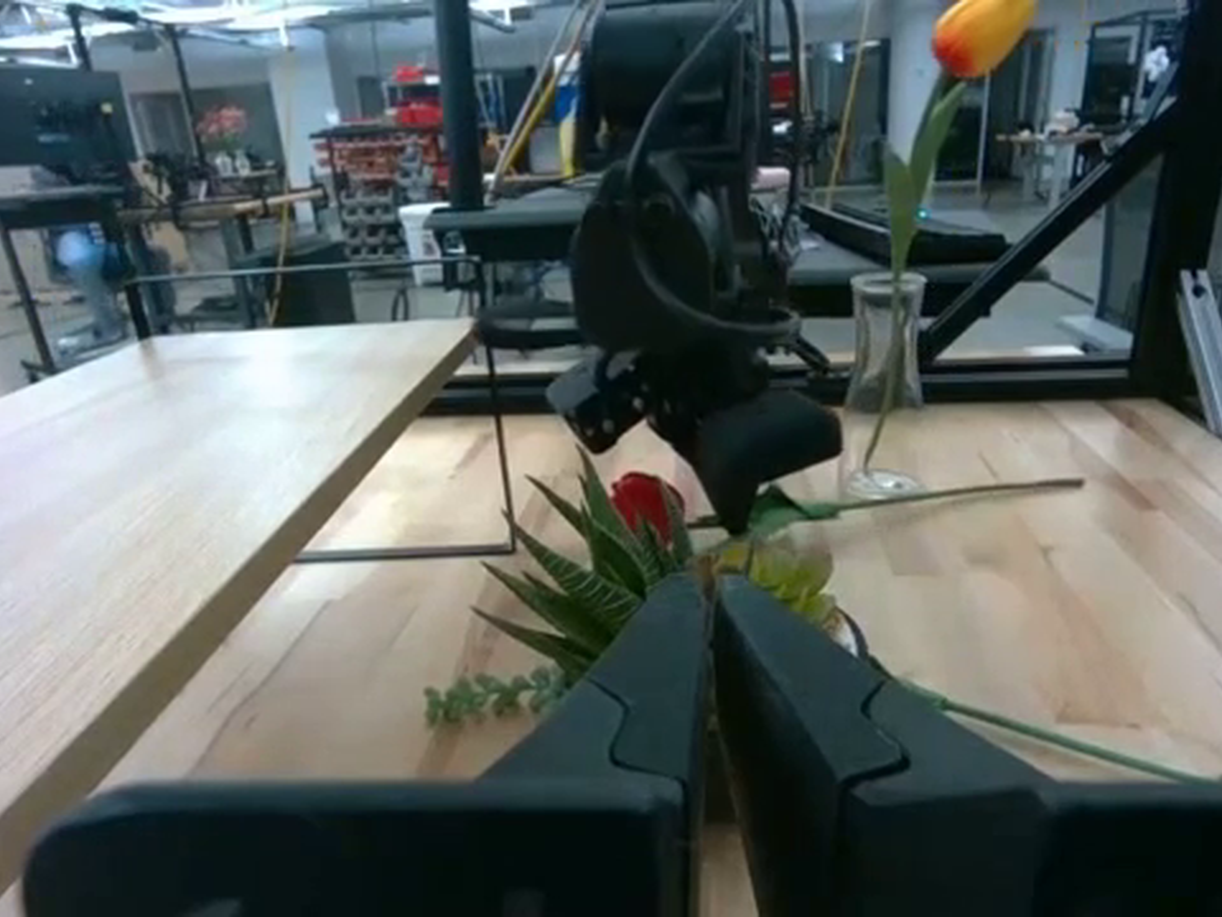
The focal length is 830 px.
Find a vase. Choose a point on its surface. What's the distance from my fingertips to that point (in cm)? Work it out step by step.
Where the fingertips would meet: pixel (709, 610), depth: about 11.0 cm
Vase: pixel (894, 304), depth: about 53.3 cm
Forward = object depth - fingertip depth = 53.3 - 11.0 = 42.3 cm
Right of the fingertips: about 15.9 cm
Down from the fingertips: about -12.4 cm
Total distance = sqrt(forward^2 + right^2 + down^2) = sqrt(42.3^2 + 15.9^2 + (-12.4)^2) = 46.9 cm
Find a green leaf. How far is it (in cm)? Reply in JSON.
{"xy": [566, 615], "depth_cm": 30.2}
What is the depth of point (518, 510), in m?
0.619
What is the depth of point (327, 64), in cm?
377.9
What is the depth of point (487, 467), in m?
0.688
